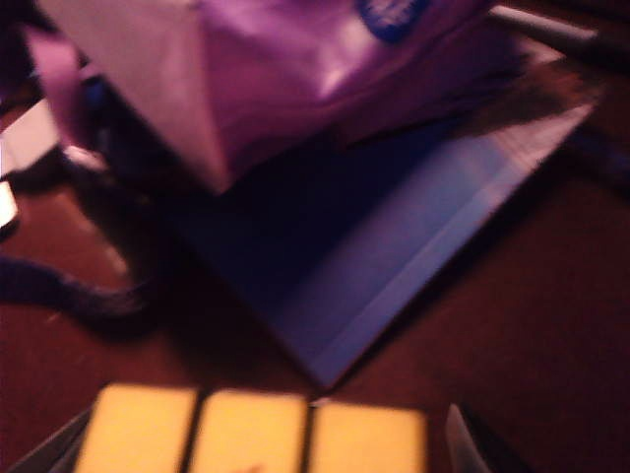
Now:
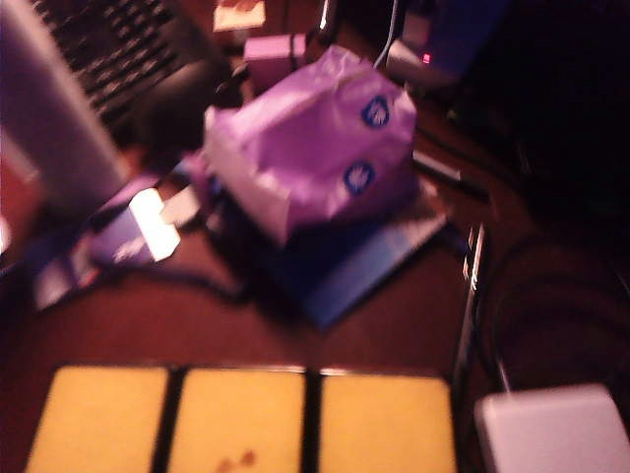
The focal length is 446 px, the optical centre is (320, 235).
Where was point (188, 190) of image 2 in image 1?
[41, 107]
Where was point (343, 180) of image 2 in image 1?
[351, 10]
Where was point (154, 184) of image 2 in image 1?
out of view
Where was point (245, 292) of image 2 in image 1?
[151, 303]
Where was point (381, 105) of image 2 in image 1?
out of view
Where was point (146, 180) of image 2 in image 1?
out of view
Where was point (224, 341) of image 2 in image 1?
hidden
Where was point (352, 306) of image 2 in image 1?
[397, 320]
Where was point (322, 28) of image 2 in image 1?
out of view
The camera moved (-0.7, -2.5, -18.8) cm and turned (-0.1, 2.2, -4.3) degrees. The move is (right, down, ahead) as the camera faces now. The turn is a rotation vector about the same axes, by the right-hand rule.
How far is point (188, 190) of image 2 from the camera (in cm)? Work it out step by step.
In image 1: (41, 107)
Lens distortion: small
With the camera's turn undone = (41, 107) rotated by (0.1, -2.2, 4.3) degrees = (27, 81)
Shift in x = 27 - 188 = -161 px
Pixels from centre = 27 - 320 = -293 px
Depth = (focal length * move right - pixels from centre * move ahead) / shift = (446 * (-0.7) - (-293) * (-18.8)) / (-161) = (-312.2 - 5508.4) / (-161) = -5820.6 / (-161) = 36.2 cm
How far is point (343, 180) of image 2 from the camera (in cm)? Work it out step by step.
In image 1: (351, 10)
Lens distortion: small
With the camera's turn undone = (351, 10) rotated by (0.1, -2.2, 4.3) degrees = (351, 12)
Shift in y = 12 - 180 = -168 px
Pixels from centre = 12 - 235 = -223 px
Depth = (focal length * move down - pixels from centre * move ahead) / shift = (446 * (-2.5) - (-223) * (-18.8)) / (-168) = (-1115 - 4192.4) / (-168) = -5307.4 / (-168) = 31.6 cm
